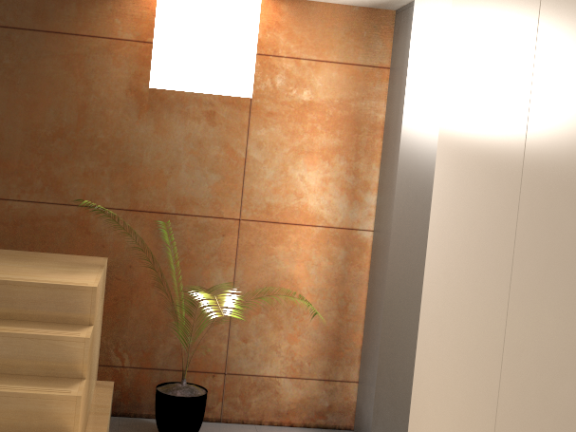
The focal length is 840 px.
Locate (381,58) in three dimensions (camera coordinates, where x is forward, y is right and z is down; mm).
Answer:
(4992, 555, -934)

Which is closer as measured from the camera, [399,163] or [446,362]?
[446,362]

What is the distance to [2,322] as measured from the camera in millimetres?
3726

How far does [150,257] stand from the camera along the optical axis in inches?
192

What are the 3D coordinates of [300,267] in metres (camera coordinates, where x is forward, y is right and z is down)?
(5.02, 0.07, 0.30)

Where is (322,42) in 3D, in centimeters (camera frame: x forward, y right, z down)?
(493, 20, -102)

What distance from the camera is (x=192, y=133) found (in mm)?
4847

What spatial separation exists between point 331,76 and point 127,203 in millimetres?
1408

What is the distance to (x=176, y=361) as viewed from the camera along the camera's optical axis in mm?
4946

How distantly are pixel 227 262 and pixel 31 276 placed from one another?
4.36 feet

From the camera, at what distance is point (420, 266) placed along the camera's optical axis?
12.9 ft

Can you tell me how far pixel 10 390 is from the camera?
3.35m

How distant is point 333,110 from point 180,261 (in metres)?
1.26

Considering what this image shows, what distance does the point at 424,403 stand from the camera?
3342 millimetres

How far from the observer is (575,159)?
2.34 metres

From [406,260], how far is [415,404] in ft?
2.73

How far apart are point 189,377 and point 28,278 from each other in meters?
1.42

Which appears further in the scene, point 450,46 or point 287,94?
point 287,94

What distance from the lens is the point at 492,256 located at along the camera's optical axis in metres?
2.82

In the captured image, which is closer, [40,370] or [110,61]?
[40,370]

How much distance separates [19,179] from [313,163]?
1.70 meters

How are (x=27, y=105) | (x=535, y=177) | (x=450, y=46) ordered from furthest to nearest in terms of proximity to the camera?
(x=27, y=105) > (x=450, y=46) > (x=535, y=177)

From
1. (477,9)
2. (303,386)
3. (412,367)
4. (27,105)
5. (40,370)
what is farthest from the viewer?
(303,386)
